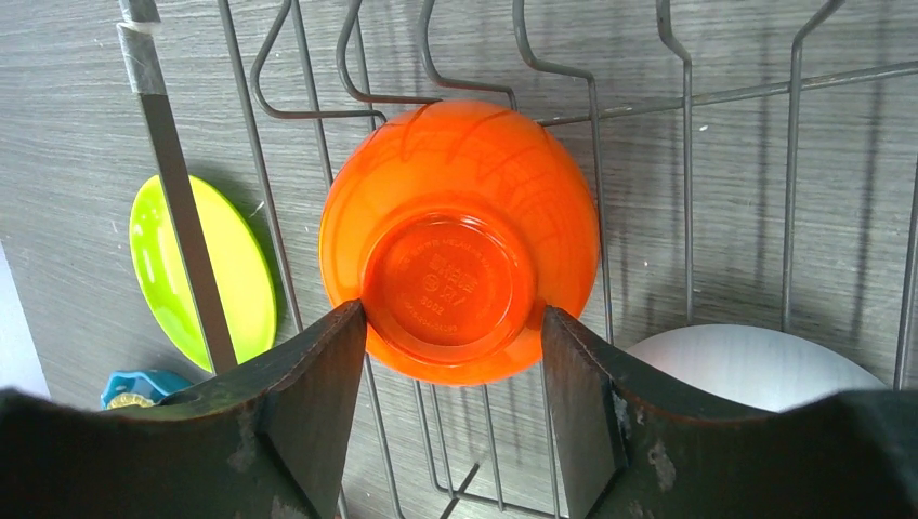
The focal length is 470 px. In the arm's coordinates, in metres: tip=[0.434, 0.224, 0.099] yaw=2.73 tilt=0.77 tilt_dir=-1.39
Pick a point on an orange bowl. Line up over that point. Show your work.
Orange bowl: at (459, 238)
Spot straight below the gripper: (452, 313)
Error right in the image ≈ 0.005 m
Error up in the image ≈ 0.026 m
Image right, in the arm's axes = (cos(yaw), sin(yaw)) = (cos(2.73), sin(2.73)) = (-0.916, 0.400)
Image up, in the arm's axes = (-sin(yaw), cos(yaw)) = (-0.400, -0.916)
Move = error right × image right + error up × image up = 0.005 × (-0.916, 0.400) + 0.026 × (-0.400, -0.916) = (-0.015, -0.022) m
New position = tip + move = (0.434, 0.224) + (-0.015, -0.022) = (0.419, 0.202) m
Length of the move = √((-0.015)² + (-0.022)²) = 0.027 m
Lined up already (within 0.02 m)? 0.027 ≥ 0.02, so no
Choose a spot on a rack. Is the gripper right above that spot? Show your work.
Rack: at (689, 162)
Spot straight below the gripper: (452, 313)
Error right in the image ≈ 0.059 m
Error up in the image ≈ 0.045 m
Image right, in the arm's axes = (cos(yaw), sin(yaw)) = (cos(2.73), sin(2.73)) = (-0.916, 0.400)
Image up, in the arm's axes = (-sin(yaw), cos(yaw)) = (-0.400, -0.916)
Move = error right × image right + error up × image up = 0.059 × (-0.916, 0.400) + 0.045 × (-0.400, -0.916) = (-0.072, -0.018) m
New position = tip + move = (0.434, 0.224) + (-0.072, -0.018) = (0.362, 0.206) m
Length of the move = √((-0.072)² + (-0.018)²) = 0.074 m
Lined up (within 0.02 m)? 0.074 ≥ 0.02, so no
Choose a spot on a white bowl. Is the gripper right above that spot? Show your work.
White bowl: at (759, 368)
Spot straight below the gripper: (452, 313)
Error right in the image ≈ 0.093 m
Error up in the image ≈ -0.031 m
Image right, in the arm's axes = (cos(yaw), sin(yaw)) = (cos(2.73), sin(2.73)) = (-0.916, 0.400)
Image up, in the arm's axes = (-sin(yaw), cos(yaw)) = (-0.400, -0.916)
Move = error right × image right + error up × image up = 0.093 × (-0.916, 0.400) + (-0.031) × (-0.400, -0.916) = (-0.073, 0.066) m
New position = tip + move = (0.434, 0.224) + (-0.073, 0.066) = (0.361, 0.290) m
Length of the move = √((-0.073)² + 0.066²) = 0.098 m
Lined up (within 0.02 m)? 0.098 ≥ 0.02, so no
